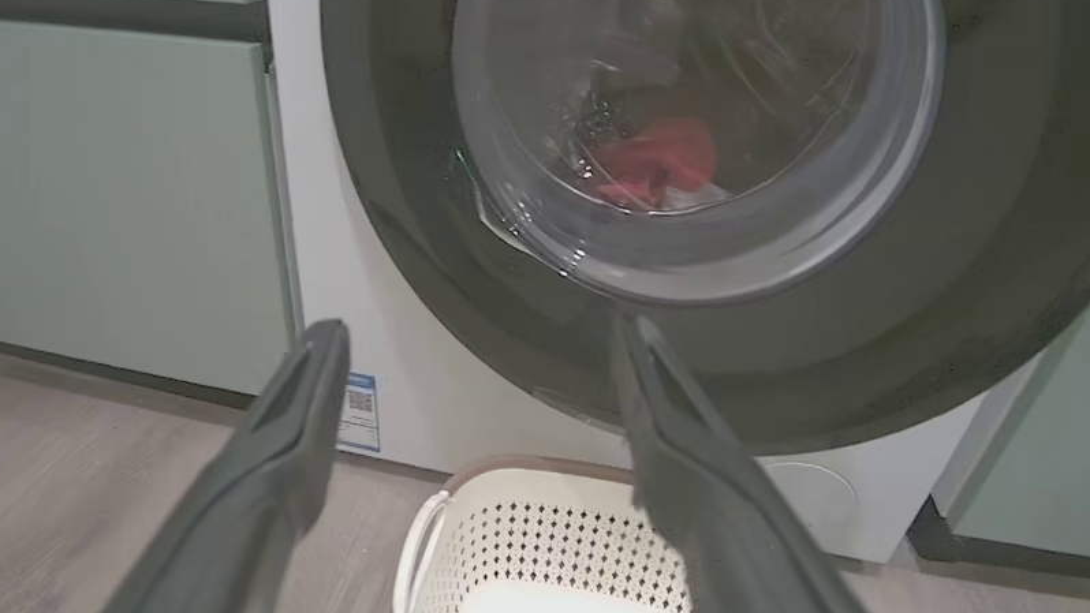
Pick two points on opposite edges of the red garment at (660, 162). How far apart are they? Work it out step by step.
Physical size ≈ 9.9 cm
Edges: (595, 193), (712, 139)
Size in the image = sqrt((712 - 595)^2 + (193 - 139)^2) = 129 px
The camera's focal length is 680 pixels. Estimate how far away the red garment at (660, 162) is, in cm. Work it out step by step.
Distance from the camera = focal length * physical size / size in the image = 680 * 9.9 / 129 = 52.2 cm
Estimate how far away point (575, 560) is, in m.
0.63
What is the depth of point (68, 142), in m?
0.63
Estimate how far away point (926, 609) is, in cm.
65.2
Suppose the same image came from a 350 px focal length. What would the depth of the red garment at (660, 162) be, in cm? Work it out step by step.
Distance from the camera = focal length * physical size / size in the image = 350 * 9.9 / 129 = 26.9 cm
